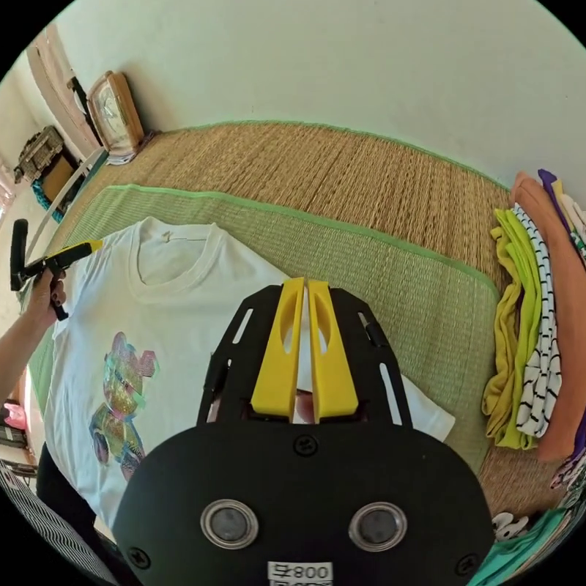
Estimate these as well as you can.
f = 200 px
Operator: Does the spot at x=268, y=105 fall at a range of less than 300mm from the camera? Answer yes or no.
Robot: no
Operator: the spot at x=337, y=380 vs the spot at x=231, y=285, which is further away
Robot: The more distant is the spot at x=231, y=285.
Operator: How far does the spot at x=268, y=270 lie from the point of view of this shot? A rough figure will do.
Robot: Depth: 262mm.
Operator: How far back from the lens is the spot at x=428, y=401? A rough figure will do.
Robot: Around 177mm.
